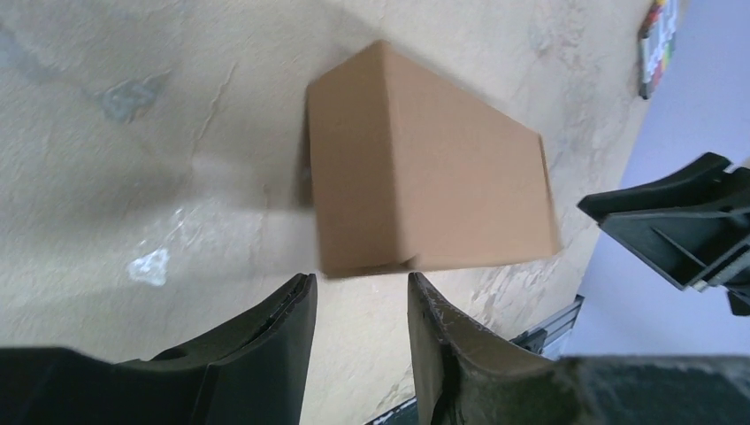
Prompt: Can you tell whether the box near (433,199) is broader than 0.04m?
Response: Yes.

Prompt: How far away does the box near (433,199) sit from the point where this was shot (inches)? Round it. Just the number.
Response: 7

